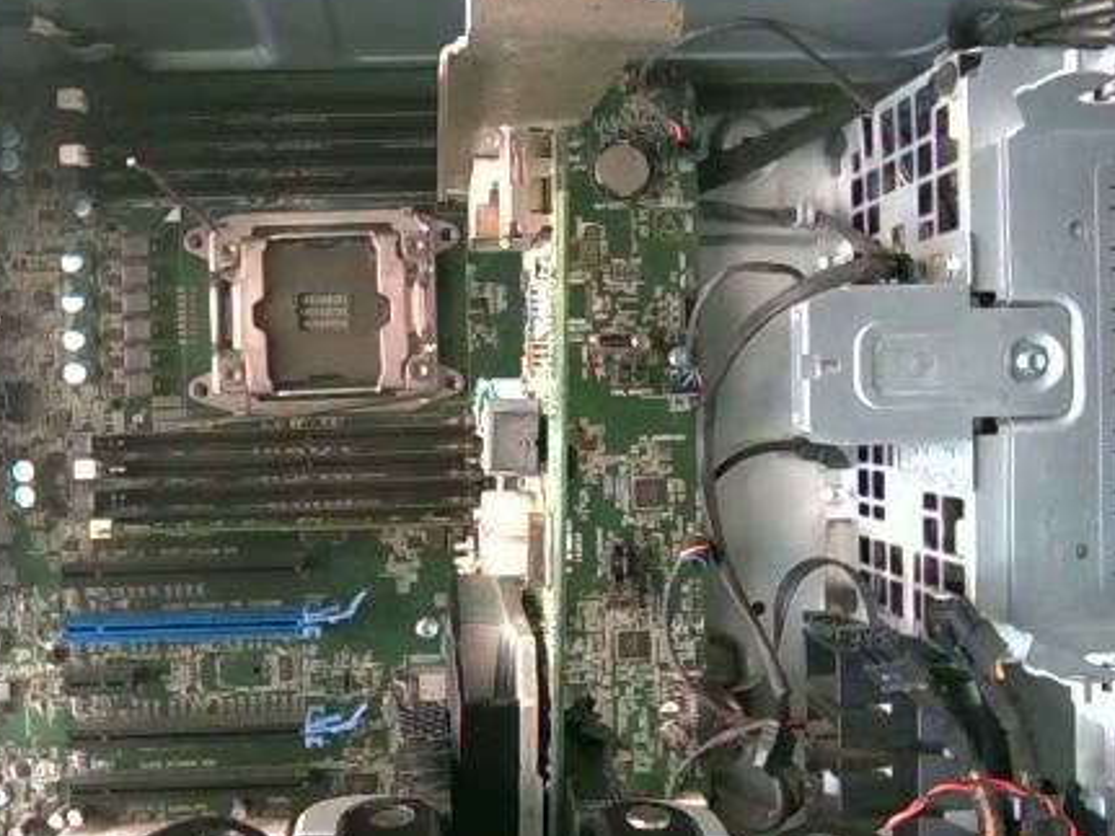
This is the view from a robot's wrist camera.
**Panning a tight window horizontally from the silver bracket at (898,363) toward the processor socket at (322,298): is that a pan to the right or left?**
Left

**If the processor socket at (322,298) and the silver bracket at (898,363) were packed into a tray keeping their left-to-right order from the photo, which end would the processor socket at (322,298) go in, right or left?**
Left

